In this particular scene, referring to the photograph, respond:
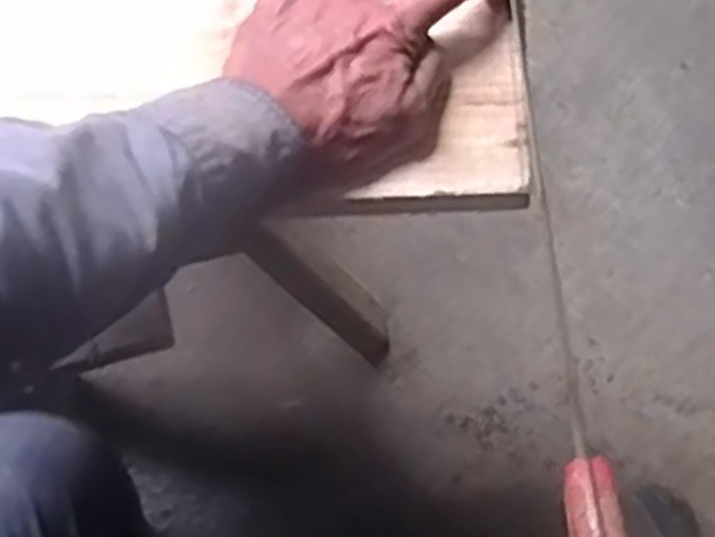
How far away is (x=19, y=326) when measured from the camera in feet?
1.083

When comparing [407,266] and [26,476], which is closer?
[26,476]

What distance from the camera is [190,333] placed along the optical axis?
3.206 ft

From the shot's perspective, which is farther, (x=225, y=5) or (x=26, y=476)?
(x=225, y=5)

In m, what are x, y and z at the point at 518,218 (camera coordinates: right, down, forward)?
(0.172, -0.053, 1.005)

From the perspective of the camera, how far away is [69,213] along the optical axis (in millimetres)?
345

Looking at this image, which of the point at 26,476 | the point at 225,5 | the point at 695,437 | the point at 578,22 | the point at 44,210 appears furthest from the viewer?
the point at 578,22

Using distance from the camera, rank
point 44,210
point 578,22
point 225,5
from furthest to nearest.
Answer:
1. point 578,22
2. point 225,5
3. point 44,210

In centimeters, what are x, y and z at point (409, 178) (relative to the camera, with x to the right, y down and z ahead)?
(2.7, -4.5, 48.6)

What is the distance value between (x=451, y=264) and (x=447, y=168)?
1.619ft

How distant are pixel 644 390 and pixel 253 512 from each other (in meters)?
0.399

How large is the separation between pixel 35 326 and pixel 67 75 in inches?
9.37

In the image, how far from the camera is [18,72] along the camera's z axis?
0.535 metres

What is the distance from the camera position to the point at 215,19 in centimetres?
52.8

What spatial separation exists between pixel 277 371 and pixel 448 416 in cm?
17.8

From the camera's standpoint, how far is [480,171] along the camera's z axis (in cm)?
48.2

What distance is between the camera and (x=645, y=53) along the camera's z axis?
39.88 inches

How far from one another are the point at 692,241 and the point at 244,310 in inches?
18.19

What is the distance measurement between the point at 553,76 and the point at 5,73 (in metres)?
0.647

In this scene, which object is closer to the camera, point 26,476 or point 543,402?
point 26,476

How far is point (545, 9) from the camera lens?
105.1 cm

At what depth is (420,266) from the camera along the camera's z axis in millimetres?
981

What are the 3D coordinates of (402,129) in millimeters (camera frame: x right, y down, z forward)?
(22, -69, 473)
